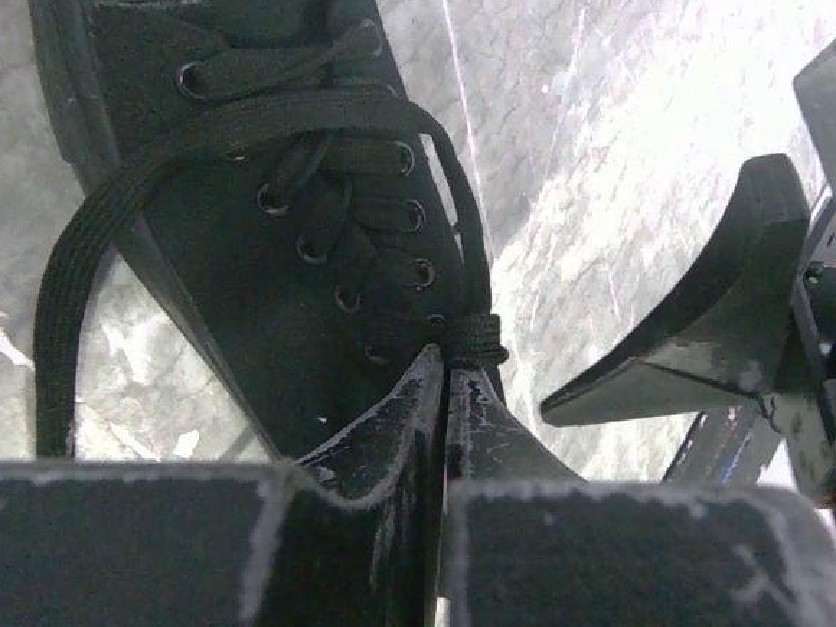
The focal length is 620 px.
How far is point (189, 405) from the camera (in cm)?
19.0
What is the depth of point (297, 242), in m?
0.165
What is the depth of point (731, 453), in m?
0.450
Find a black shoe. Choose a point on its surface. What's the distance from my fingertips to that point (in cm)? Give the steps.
Where the fingertips would meet: at (451, 358), depth ≈ 14.9 cm
Black shoe: at (238, 126), depth ≈ 14.4 cm
Ahead = object depth − fingertip depth = 14.4 − 14.9 = -0.5 cm
Right of the fingertips ≈ -4.9 cm
Down from the fingertips ≈ -5.4 cm
Straight-line distance = √(ahead² + right² + down²) = √((-0.5)² + (-4.9)² + (-5.4)²) = 7.3 cm
